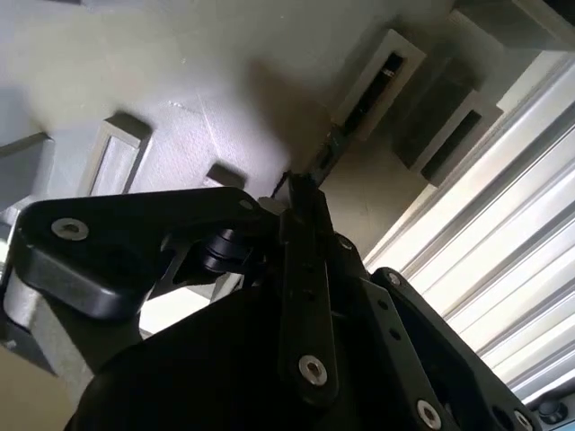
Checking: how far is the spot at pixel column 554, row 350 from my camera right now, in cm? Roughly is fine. Approximately 22 cm.
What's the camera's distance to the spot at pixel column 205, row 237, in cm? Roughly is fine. It's about 10 cm away.
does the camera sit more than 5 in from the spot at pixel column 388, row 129 Yes
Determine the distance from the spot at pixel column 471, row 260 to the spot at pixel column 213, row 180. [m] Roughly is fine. Around 0.14 m.
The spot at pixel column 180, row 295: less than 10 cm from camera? No
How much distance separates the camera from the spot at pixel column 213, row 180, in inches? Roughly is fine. Depth: 6 in.
